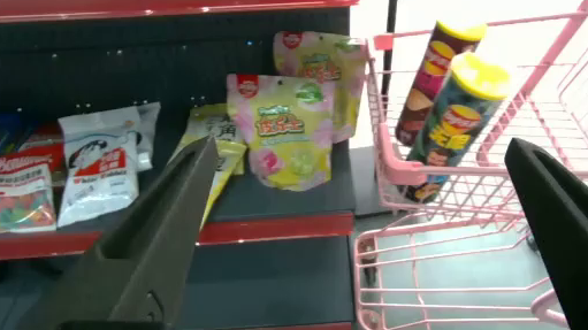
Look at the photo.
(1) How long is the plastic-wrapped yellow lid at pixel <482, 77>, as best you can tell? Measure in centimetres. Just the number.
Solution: 6.6
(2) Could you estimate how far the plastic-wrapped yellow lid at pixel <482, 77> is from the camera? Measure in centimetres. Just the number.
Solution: 40.2
